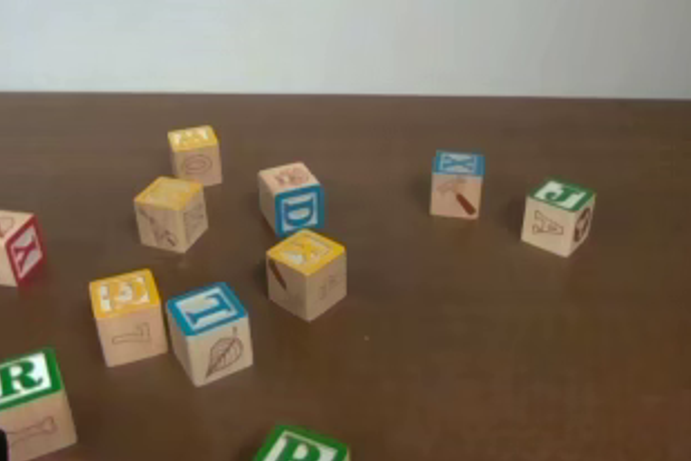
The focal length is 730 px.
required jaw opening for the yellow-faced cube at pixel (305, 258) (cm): 4
